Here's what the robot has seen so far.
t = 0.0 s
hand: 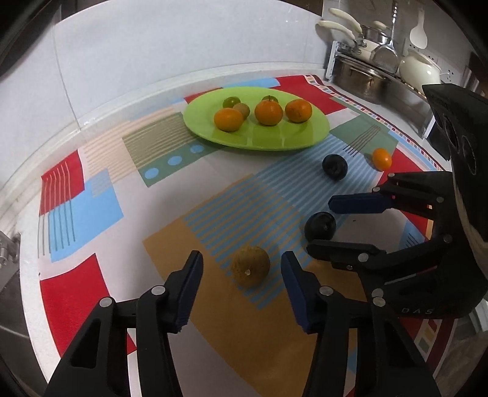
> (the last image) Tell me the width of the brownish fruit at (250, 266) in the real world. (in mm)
26 millimeters
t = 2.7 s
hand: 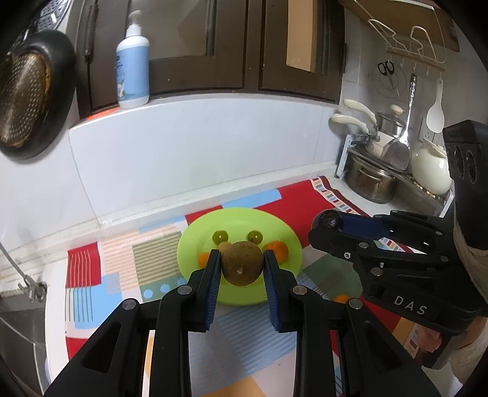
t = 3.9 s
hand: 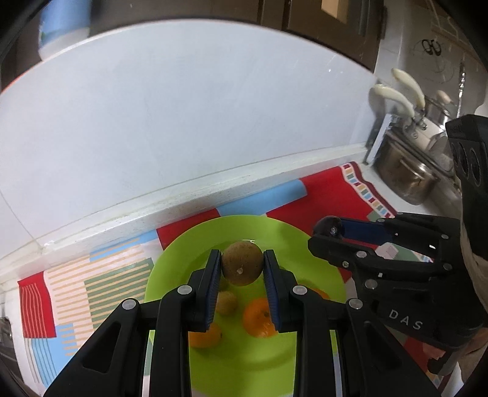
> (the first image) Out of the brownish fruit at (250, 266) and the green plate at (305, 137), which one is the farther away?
The green plate
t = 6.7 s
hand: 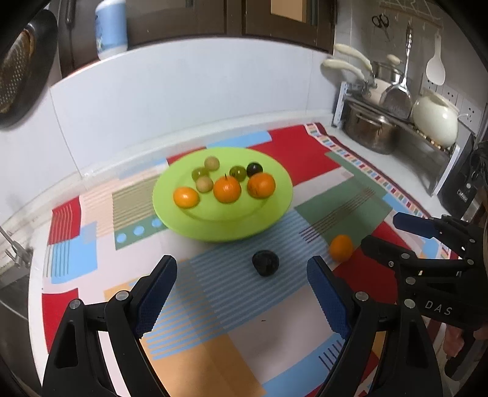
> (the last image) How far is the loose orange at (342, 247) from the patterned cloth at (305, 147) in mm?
284 millimeters
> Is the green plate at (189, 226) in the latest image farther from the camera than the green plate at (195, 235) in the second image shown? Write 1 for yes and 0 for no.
0
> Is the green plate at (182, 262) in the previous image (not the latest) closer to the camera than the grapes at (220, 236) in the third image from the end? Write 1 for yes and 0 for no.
1
